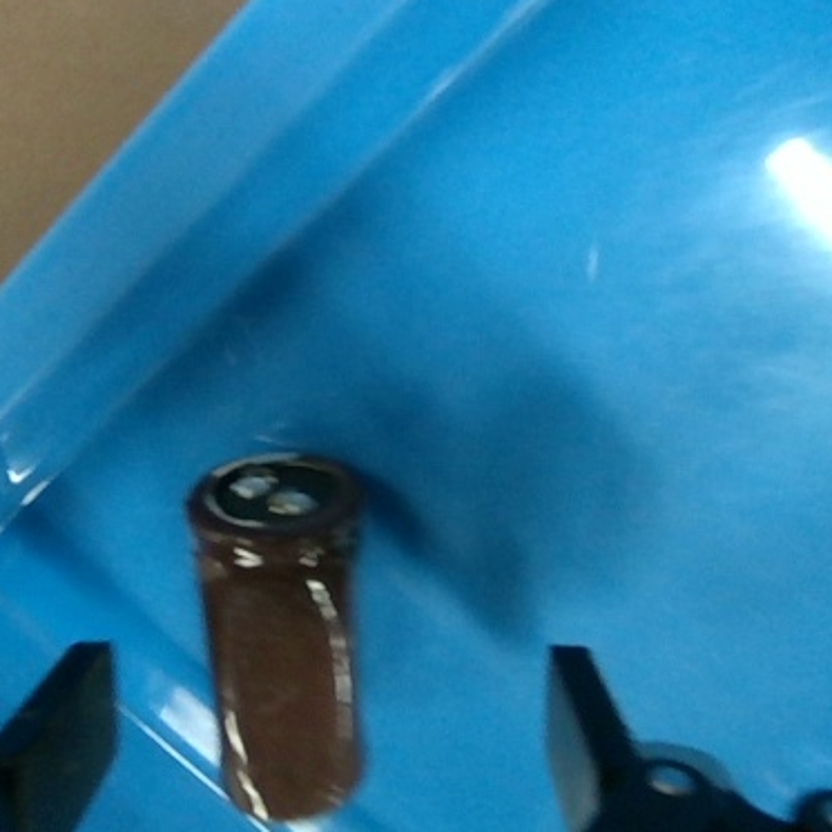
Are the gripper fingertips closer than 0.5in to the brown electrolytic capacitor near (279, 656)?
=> no
